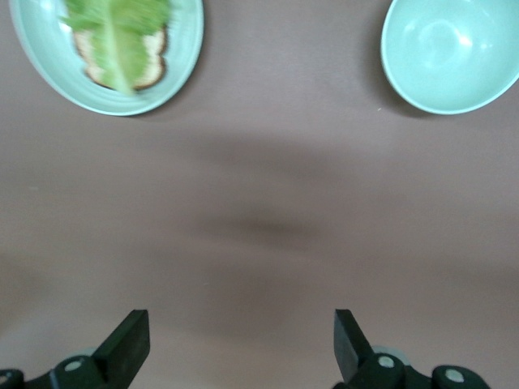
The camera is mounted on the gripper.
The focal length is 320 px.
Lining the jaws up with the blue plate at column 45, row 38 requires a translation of 23 cm left and 22 cm up.
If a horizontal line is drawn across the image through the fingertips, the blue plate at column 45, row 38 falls above it.
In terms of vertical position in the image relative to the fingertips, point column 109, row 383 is further down.
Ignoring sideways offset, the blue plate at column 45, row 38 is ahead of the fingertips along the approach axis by 20 cm.
